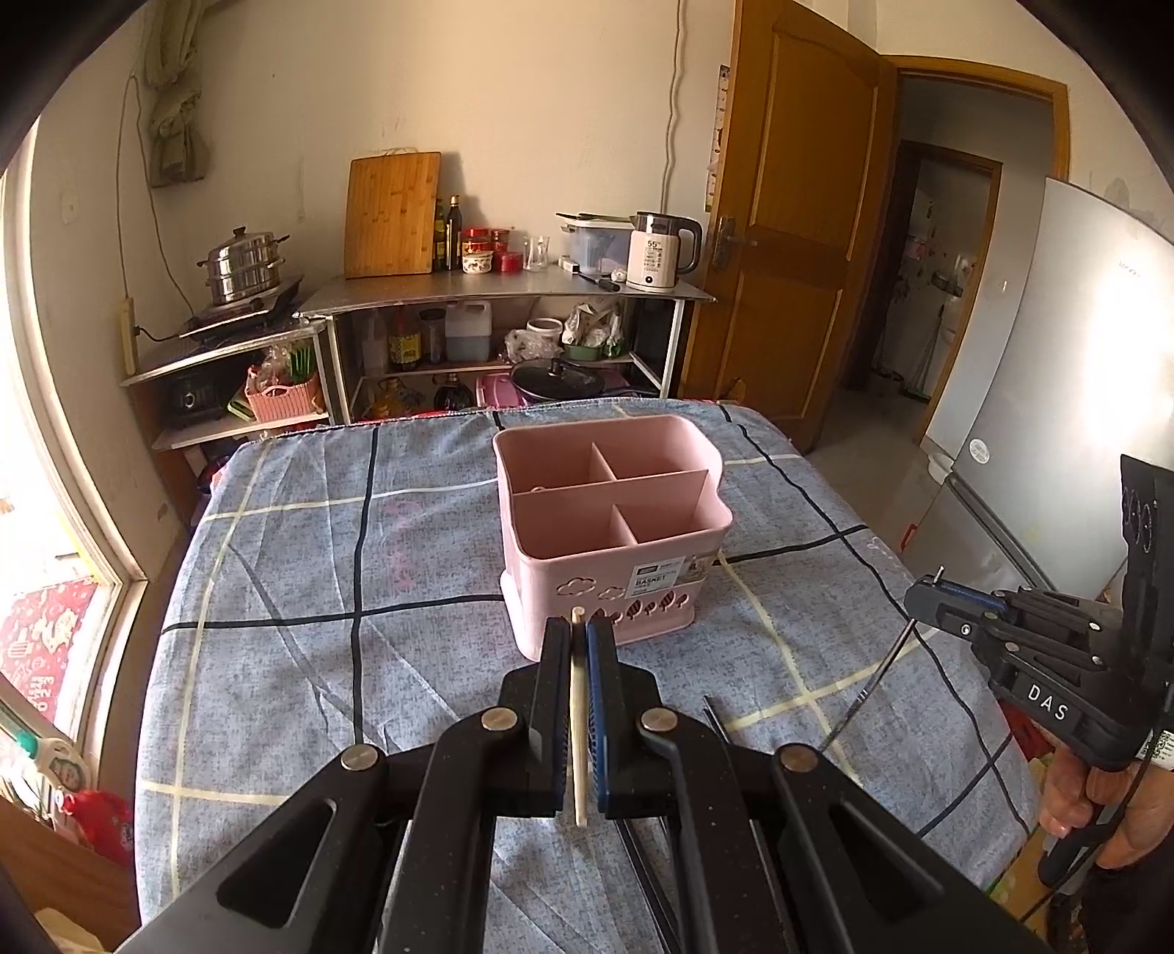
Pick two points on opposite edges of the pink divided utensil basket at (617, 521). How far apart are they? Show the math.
Actual span ≈ 16.8 cm
Edges: (604, 420), (625, 641)
Apparent span = √((625 - 604)² + (641 - 420)²) = 222 px
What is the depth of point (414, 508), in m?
0.43
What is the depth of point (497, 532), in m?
0.42
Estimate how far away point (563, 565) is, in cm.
26.3
